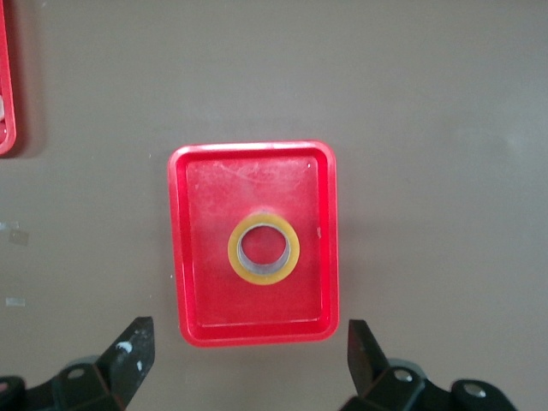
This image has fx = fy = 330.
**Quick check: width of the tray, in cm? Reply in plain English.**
About 26.8 centimeters.

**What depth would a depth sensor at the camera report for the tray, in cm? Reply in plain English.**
It's roughly 57.3 centimeters from the lens.

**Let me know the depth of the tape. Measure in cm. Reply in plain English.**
52.0 centimeters from the camera.

